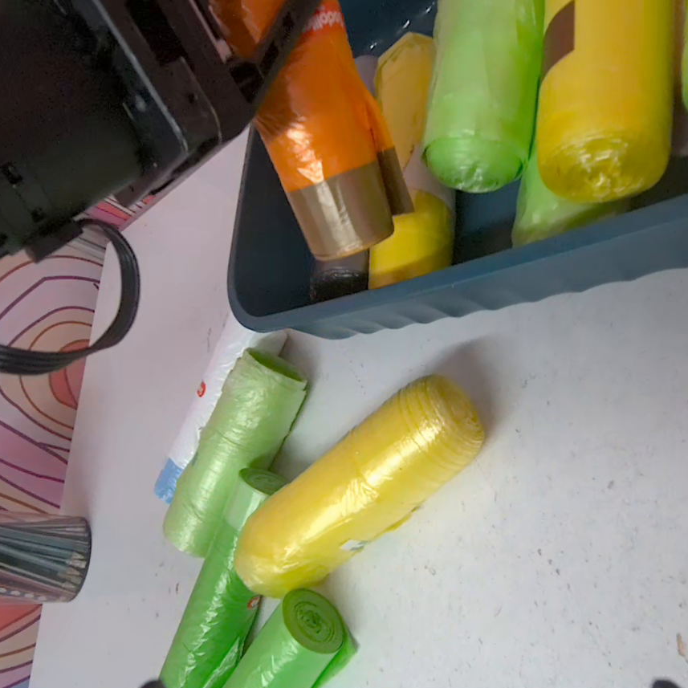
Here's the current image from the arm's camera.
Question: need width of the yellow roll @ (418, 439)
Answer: I'd put it at 5.0 cm.

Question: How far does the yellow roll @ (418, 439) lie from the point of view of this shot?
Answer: It's 25.9 cm away.

